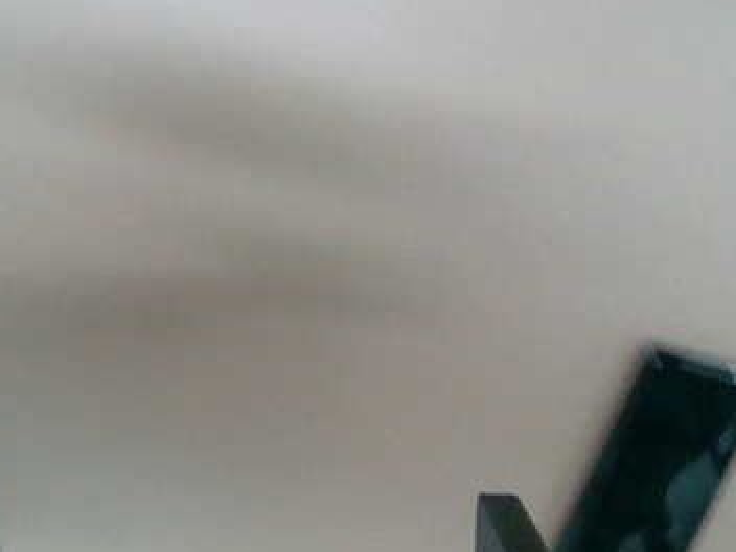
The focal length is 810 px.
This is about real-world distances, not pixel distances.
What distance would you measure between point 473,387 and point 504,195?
10.6cm

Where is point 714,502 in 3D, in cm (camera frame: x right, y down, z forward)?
(19.5, 12.7, 49.1)

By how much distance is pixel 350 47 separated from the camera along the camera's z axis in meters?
0.369

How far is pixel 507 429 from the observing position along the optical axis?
17.95 inches

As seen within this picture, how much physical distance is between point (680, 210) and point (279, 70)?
215 millimetres

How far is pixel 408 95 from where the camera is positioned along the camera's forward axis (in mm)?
381

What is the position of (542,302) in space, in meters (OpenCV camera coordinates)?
(0.089, 0.013, 0.431)

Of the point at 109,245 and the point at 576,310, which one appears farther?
the point at 576,310

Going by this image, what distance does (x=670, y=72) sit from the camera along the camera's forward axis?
0.396 m

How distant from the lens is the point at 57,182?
1.218ft

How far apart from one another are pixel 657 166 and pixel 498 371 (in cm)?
13.2

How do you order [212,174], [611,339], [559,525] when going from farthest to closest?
[559,525] > [611,339] > [212,174]

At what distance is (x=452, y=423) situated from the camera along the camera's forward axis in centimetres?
44.9

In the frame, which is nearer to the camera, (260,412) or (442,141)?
(442,141)

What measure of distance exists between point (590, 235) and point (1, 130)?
0.961 ft

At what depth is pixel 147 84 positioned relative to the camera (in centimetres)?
36.1

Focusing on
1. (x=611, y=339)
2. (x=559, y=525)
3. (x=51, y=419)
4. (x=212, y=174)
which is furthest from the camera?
(x=559, y=525)

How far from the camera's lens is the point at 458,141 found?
39.3cm

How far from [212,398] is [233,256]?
79mm

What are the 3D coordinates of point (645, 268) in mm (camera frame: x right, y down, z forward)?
(141, -5, 432)

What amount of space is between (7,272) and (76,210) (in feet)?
0.157

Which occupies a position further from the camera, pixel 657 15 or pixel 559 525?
pixel 559 525

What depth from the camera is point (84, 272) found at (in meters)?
0.389
